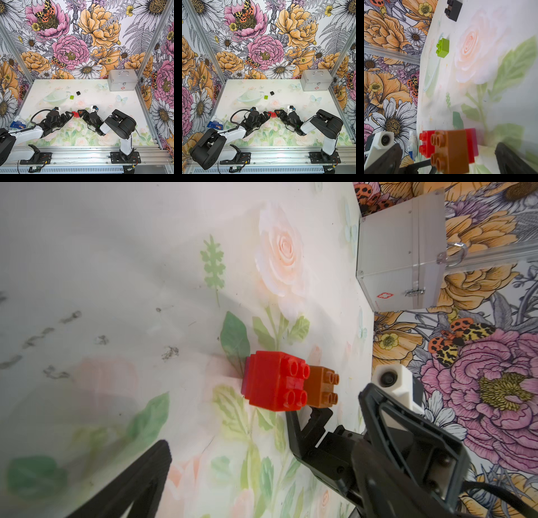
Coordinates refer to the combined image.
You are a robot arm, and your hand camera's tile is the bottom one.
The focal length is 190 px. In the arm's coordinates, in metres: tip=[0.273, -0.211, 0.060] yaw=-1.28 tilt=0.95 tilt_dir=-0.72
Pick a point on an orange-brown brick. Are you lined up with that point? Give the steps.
Orange-brown brick: at (321, 387)
Where the gripper would land if lowered straight down: (199, 420)
Error right in the image: about 0.086 m
Error up in the image: about 0.015 m
Image right, in the arm's axes = (cos(yaw), sin(yaw)) = (cos(-1.28), sin(-1.28)) = (0.287, -0.958)
Image up, in the arm's axes = (-sin(yaw), cos(yaw)) = (0.958, 0.287)
Move = error right * image right + error up * image up = 0.086 * (0.287, -0.958) + 0.015 * (0.958, 0.287) = (0.039, -0.078) m
Target = tip + move = (0.273, -0.211) + (0.039, -0.078) = (0.312, -0.289) m
Length of the move = sqrt(0.039^2 + (-0.078)^2) = 0.087 m
Lined up (within 0.02 m)? 0.087 >= 0.02, so no
